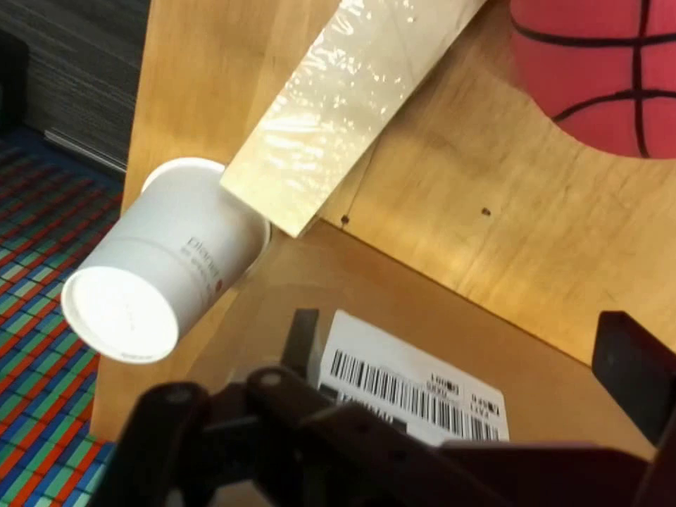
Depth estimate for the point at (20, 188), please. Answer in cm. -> 114.3 centimetres
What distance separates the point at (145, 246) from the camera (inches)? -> 10.3 inches
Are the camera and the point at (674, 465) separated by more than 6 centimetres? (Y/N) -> Y
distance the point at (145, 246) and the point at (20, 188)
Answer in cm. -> 106.6 centimetres
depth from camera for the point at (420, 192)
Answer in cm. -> 31.4 centimetres
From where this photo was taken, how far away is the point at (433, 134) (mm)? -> 293 millimetres
